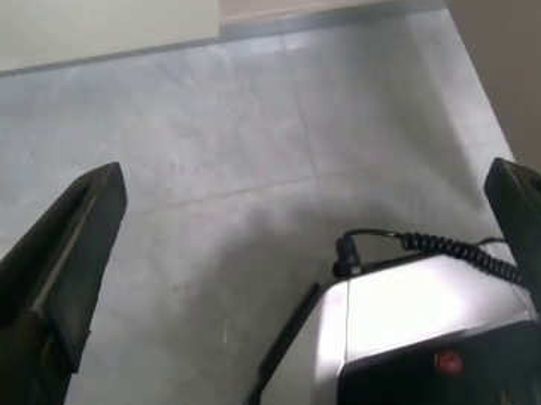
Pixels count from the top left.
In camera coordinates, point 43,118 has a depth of 0.786 m.
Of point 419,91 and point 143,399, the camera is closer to point 143,399.
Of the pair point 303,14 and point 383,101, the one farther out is point 383,101.
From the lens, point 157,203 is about 0.782 m away.
